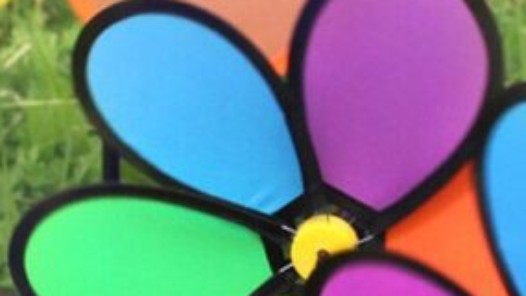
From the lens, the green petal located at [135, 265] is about 1.47 meters away.
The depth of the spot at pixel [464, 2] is 1.33 meters.
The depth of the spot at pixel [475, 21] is 1.33 meters.
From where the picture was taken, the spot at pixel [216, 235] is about 1.45 meters away.
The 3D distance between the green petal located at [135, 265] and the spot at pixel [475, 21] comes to 0.22 meters.
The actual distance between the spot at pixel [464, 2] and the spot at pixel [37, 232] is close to 0.24 meters.
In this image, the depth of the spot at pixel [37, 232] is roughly 1.46 meters.
